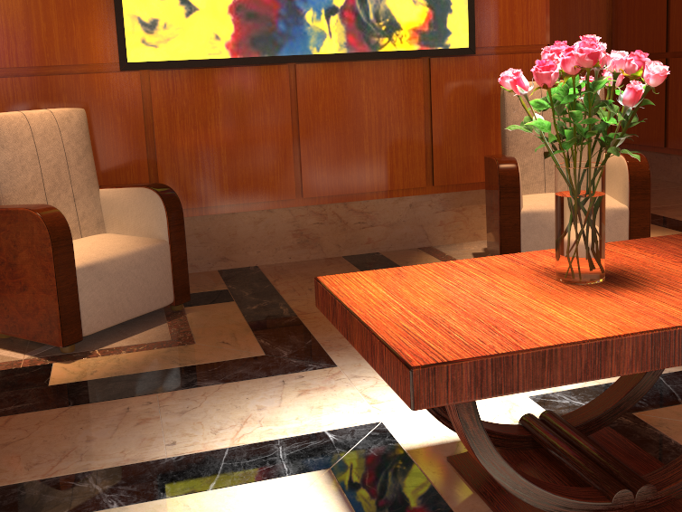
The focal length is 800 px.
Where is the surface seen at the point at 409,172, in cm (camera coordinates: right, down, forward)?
(40, -49, 468)

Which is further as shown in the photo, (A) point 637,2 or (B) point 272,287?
(A) point 637,2

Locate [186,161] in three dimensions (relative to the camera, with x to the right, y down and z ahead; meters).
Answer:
(-0.84, -0.51, 4.32)

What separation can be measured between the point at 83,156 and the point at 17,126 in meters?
0.35

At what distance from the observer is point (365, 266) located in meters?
4.45

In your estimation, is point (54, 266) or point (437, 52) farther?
point (437, 52)

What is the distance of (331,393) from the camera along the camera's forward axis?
2.75m

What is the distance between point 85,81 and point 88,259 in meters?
1.24

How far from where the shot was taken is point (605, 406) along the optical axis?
2258 mm

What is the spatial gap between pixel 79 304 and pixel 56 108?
4.34 ft

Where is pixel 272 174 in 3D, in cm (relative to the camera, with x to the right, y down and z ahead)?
(-38, -46, 446)

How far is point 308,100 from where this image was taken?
4.43 meters

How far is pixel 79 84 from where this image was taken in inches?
161

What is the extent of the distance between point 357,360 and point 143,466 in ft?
3.22

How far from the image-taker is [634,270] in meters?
2.07

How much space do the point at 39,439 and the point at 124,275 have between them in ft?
3.38

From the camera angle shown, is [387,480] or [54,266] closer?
[387,480]

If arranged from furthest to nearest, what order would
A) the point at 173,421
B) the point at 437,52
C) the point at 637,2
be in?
the point at 637,2 > the point at 437,52 > the point at 173,421

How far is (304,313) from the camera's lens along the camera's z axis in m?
3.65

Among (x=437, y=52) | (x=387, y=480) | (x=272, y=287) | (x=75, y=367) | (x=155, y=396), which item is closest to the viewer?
(x=387, y=480)

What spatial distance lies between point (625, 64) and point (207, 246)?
3.00 m

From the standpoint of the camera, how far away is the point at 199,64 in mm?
4159

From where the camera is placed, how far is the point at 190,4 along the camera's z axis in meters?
4.09
